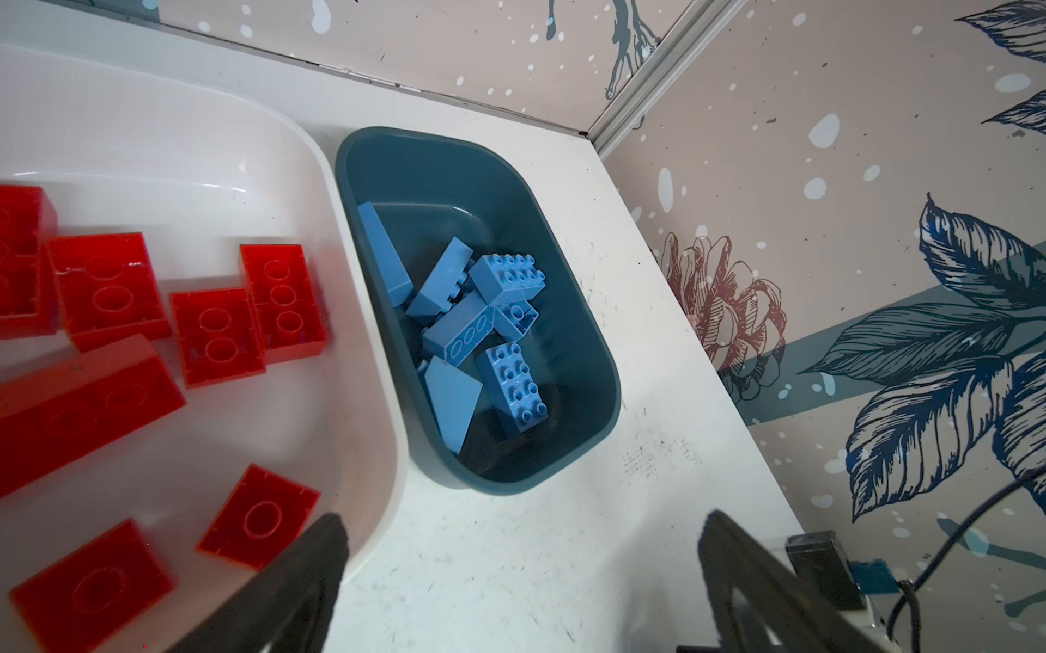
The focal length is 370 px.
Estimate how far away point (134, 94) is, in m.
0.184
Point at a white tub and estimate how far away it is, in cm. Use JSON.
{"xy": [169, 159], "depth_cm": 21.2}
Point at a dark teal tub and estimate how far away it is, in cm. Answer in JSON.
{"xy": [441, 189], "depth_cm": 32.6}
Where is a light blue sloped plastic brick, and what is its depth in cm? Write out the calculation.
Pixel: (463, 327)
Edges: (432, 356), (485, 302)
Apparent size = √((485 − 432)² + (356 − 302)²) = 76 px
Actual size ≈ 5.5 cm
Distance = focal length × actual size ÷ apparent size = 370 × 5.5 ÷ 76 = 26.8 cm
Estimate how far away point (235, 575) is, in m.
0.169
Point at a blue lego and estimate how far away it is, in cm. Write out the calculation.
Pixel: (503, 368)
Edges: (491, 397), (531, 378)
Apparent size = √((531 − 491)² + (397 − 378)²) = 44 px
Actual size ≈ 3.5 cm
Distance = focal length × actual size ÷ apparent size = 370 × 3.5 ÷ 44 = 29.4 cm
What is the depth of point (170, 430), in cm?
17.7
